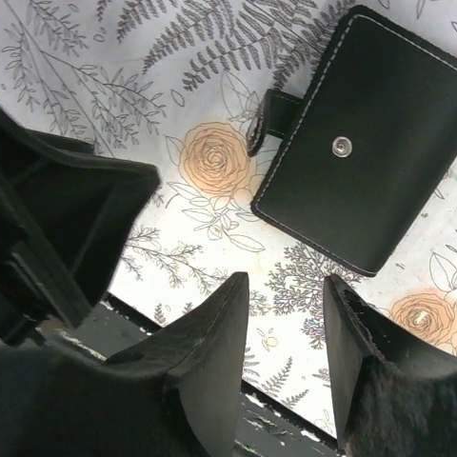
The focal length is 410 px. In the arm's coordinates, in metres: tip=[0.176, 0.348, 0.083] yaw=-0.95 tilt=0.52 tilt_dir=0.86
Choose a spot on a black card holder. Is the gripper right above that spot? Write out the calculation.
Black card holder: pixel (374, 130)
Going straight down, the gripper lands at: (302, 225)
Error right in the picture ≈ 0.032 m
Error up in the picture ≈ 0.048 m
Picture right, in the arm's axes = (cos(yaw), sin(yaw)) = (cos(-0.95), sin(-0.95)) = (0.582, -0.813)
Picture up, in the arm's axes = (-sin(yaw), cos(yaw)) = (0.813, 0.582)
Move = error right × picture right + error up × picture up = 0.032 × (0.582, -0.813) + 0.048 × (0.813, 0.582) = (0.058, 0.002) m
Goal = tip + move = (0.176, 0.348) + (0.058, 0.002) = (0.234, 0.350) m
Length of the move = √(0.058² + 0.002²) = 0.058 m
Lined up (within 0.02 m)? 0.058 ≥ 0.02, so no
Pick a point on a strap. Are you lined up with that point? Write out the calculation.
Strap: pixel (279, 107)
Going straight down, the gripper lands at: (302, 225)
Error right in the picture ≈ -0.012 m
Error up in the picture ≈ 0.057 m
Picture right, in the arm's axes = (cos(yaw), sin(yaw)) = (cos(-0.95), sin(-0.95)) = (0.582, -0.813)
Picture up, in the arm's axes = (-sin(yaw), cos(yaw)) = (0.813, 0.582)
Move = error right × picture right + error up × picture up = -0.012 × (0.582, -0.813) + 0.057 × (0.813, 0.582) = (0.039, 0.043) m
Goal = tip + move = (0.176, 0.348) + (0.039, 0.043) = (0.215, 0.391) m
Length of the move = √(0.039² + 0.043²) = 0.058 m
Lined up (within 0.02 m)? 0.058 ≥ 0.02, so no
